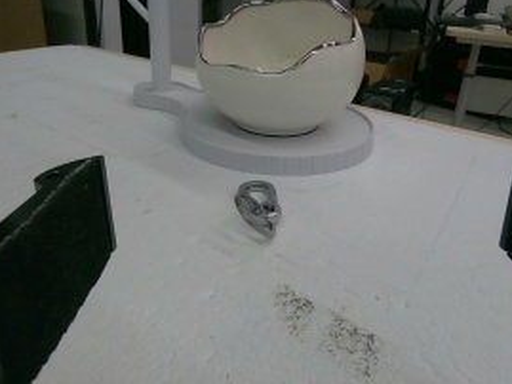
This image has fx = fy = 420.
### How wide is the white bowl where the fingers would close on it? No need to be exact.
approximately 0.12m

### How far apart, point to point, are the white bowl at pixel column 280, row 52 and the small metal carabiner clip at pixel column 261, row 211? No need to be exact.
approximately 0.19m

